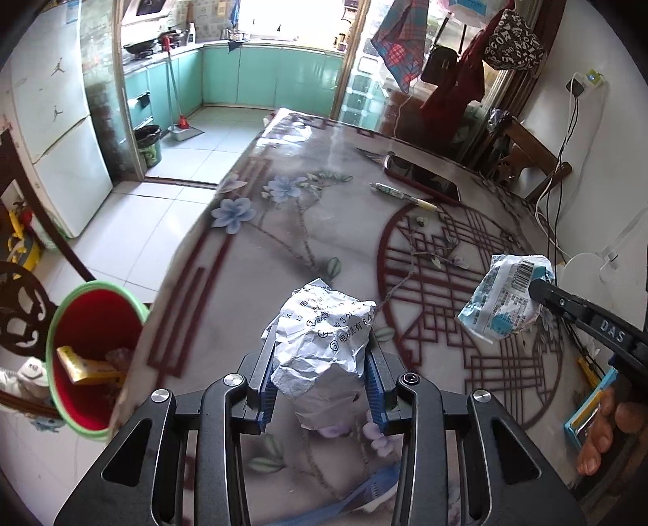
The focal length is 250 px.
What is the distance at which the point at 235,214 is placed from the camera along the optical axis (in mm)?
308

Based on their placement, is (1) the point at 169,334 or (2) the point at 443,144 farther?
(2) the point at 443,144

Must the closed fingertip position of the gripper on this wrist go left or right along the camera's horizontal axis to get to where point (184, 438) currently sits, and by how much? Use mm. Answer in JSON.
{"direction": "left", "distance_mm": 46}

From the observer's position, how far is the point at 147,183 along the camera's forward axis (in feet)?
4.320

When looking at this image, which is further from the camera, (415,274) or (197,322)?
(415,274)

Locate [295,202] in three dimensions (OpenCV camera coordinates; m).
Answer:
(-0.035, -0.090, 0.342)

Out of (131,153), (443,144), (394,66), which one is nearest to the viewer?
(394,66)

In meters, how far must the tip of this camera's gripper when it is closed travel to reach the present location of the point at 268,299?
0.133

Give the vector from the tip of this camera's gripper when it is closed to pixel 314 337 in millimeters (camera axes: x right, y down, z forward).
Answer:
(-2, -8, -40)

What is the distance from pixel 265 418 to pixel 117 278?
131.7 centimetres

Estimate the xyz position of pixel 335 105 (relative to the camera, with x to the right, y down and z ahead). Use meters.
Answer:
(0.067, -0.703, 0.927)

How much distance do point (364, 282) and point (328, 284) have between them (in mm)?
43

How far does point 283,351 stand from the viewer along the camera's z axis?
88 mm

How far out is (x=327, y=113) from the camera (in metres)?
2.184

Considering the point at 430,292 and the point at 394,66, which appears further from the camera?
the point at 394,66

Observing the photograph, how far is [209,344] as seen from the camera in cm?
21.3

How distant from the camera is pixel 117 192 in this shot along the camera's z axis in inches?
48.43

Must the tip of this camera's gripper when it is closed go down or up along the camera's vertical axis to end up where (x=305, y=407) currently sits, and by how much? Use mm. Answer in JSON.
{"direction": "down", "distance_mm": 24}

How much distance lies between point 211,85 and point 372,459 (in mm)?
2931

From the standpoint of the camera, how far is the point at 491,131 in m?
0.755

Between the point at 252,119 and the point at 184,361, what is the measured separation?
2.386 m

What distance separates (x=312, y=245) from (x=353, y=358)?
0.222 meters

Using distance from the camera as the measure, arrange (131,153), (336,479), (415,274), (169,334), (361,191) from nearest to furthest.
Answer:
(336,479) < (169,334) < (415,274) < (361,191) < (131,153)

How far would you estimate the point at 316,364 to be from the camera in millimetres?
83

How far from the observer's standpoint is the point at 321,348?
0.289 ft

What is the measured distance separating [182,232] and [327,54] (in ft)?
6.485

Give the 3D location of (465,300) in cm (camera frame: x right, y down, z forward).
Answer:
(20.4, 4.8, 30.2)
